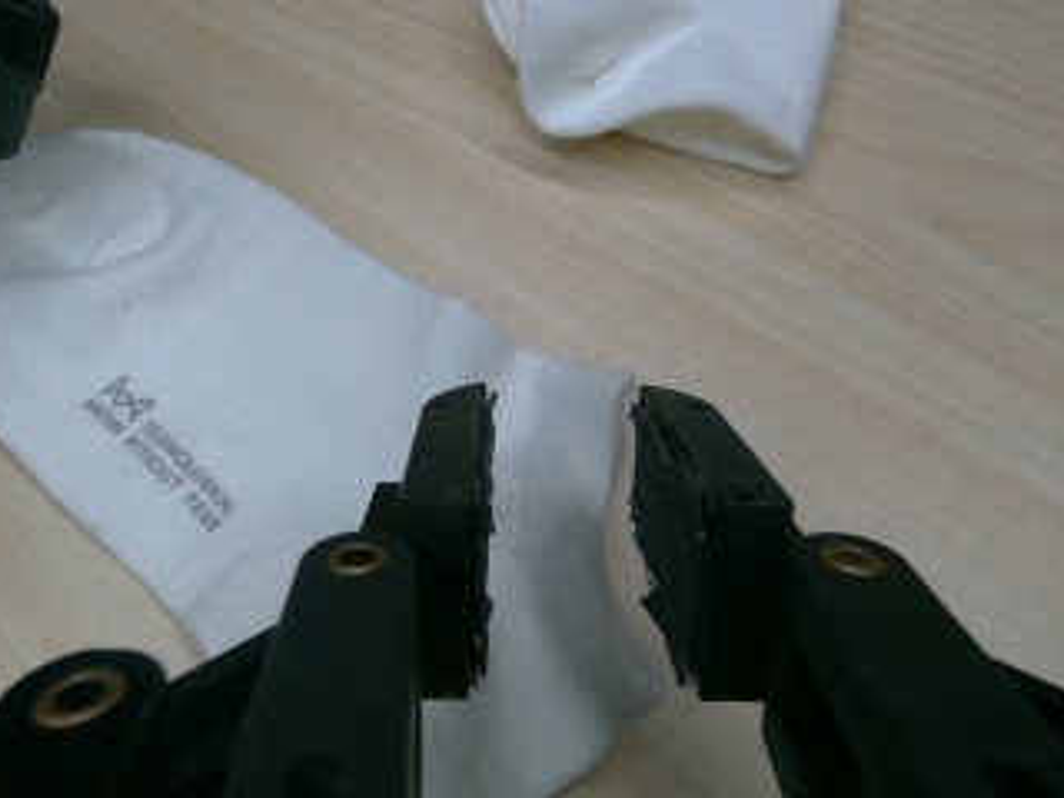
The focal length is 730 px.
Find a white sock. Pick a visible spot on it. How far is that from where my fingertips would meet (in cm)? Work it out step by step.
Where the fingertips would meet: pixel (558, 440), depth ≈ 11.2 cm
White sock: pixel (201, 360), depth ≈ 15.4 cm
Ahead = object depth − fingertip depth = 15.4 − 11.2 = 4.2 cm
Right of the fingertips ≈ -7.3 cm
Down from the fingertips ≈ -1.5 cm
Distance = √(ahead² + right² + down²) = √(4.2² + (-7.3)² + (-1.5)²) = 8.6 cm
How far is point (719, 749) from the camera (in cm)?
11.6
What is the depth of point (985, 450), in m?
0.140
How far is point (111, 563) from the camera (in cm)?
13.5
